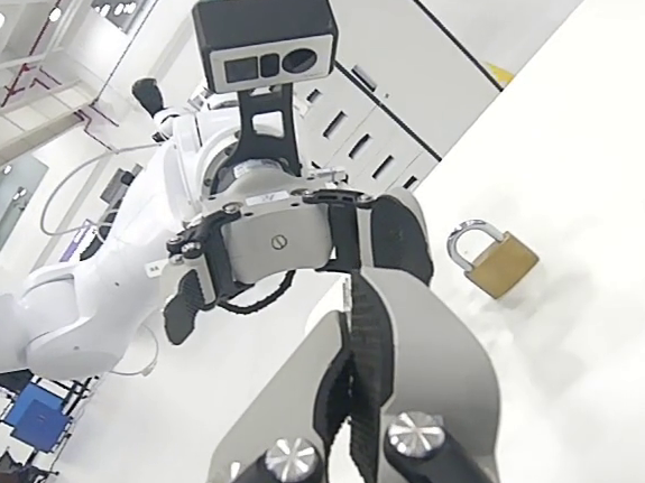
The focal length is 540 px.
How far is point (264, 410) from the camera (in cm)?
9.8
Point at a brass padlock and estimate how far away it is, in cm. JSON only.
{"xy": [498, 267], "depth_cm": 38.5}
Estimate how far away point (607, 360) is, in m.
0.281
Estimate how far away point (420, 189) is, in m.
0.653
